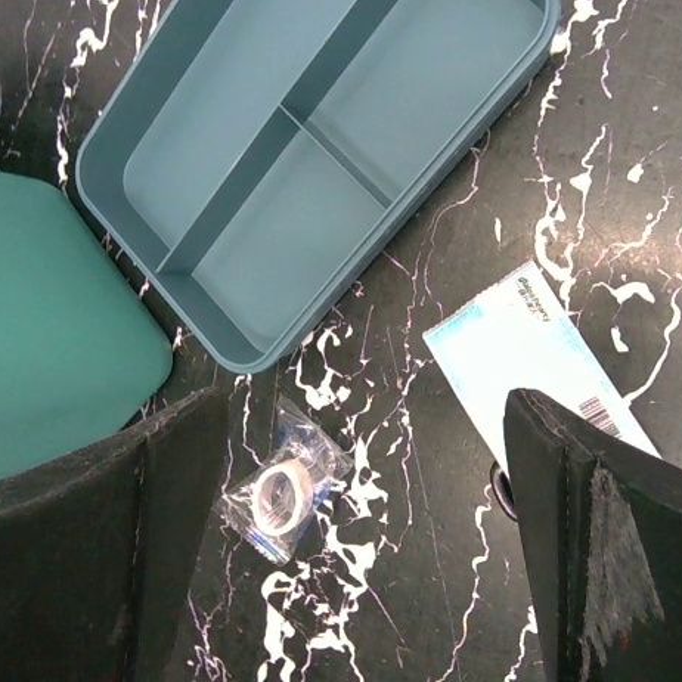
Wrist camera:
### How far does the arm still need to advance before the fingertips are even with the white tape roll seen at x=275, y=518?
around 32 millimetres

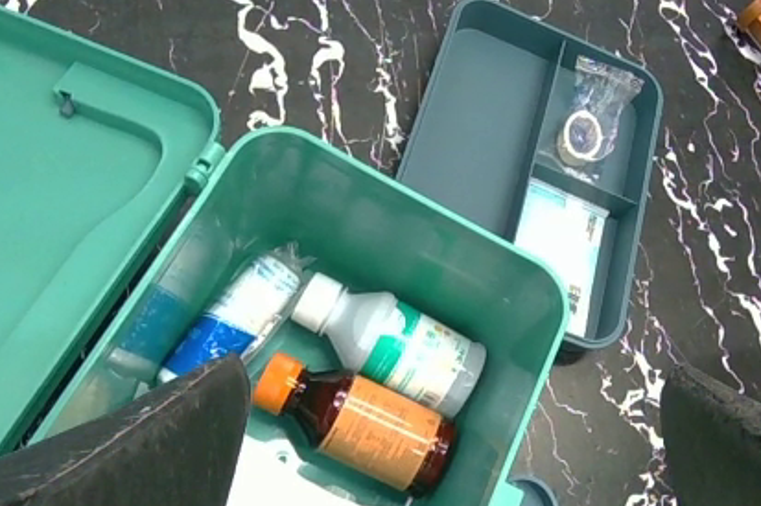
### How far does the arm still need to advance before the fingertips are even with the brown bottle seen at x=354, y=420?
around 92 millimetres

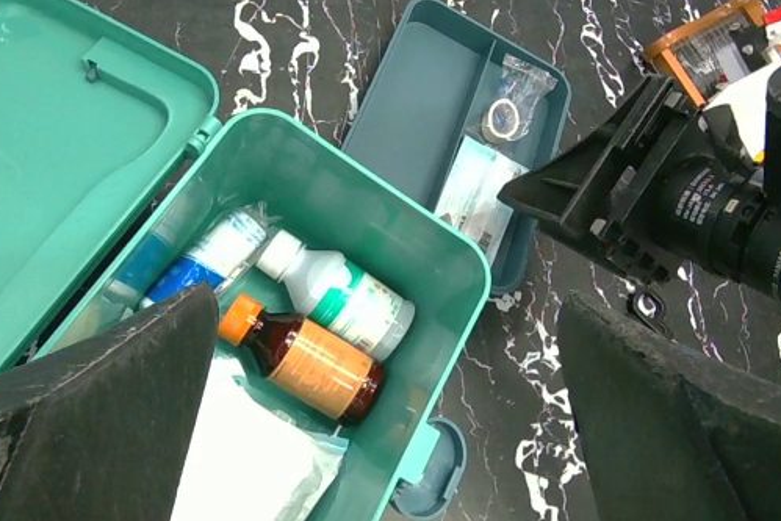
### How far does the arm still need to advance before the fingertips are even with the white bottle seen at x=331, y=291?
around 126 millimetres

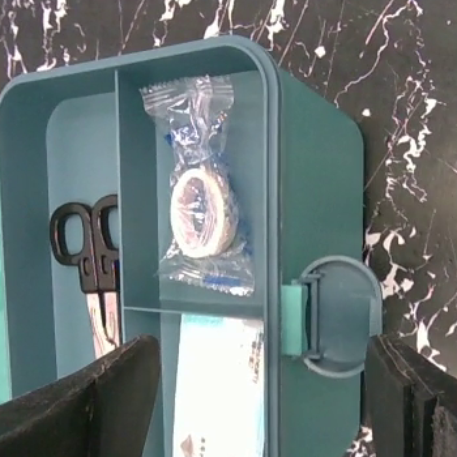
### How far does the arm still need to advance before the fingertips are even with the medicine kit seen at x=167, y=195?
around 106 millimetres

